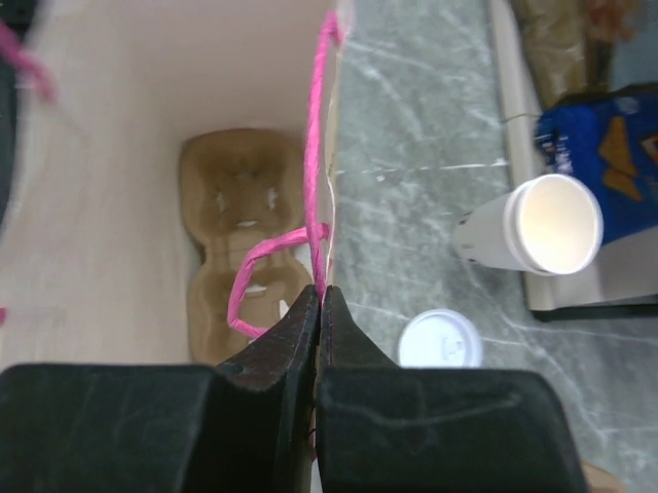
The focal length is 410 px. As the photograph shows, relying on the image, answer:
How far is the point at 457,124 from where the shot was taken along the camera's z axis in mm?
478

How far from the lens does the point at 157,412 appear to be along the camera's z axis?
0.031m

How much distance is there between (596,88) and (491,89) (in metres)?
0.117

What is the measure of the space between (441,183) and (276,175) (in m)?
0.208

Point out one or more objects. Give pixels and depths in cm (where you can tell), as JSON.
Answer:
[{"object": "brown cup carrier", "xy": [239, 256]}, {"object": "loose white lid", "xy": [441, 340], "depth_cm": 43.5}]

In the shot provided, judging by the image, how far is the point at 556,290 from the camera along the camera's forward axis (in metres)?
0.463

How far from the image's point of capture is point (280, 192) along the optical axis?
34.9 cm

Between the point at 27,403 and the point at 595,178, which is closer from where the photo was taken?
the point at 27,403

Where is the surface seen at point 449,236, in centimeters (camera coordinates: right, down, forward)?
(12.9, -0.9, 46.1)

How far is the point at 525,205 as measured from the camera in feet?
1.134

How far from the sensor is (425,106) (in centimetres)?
46.8

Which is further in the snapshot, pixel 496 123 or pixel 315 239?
pixel 496 123

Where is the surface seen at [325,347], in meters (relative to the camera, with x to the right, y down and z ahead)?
(-0.002, 0.023, 0.089)

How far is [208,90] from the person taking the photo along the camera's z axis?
0.260 m

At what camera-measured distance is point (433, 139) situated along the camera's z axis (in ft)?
1.533

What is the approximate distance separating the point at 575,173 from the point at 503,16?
21.2 cm

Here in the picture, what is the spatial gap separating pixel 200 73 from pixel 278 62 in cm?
4.7

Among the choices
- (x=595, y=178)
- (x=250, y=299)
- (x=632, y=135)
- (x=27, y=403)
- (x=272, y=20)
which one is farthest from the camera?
(x=632, y=135)
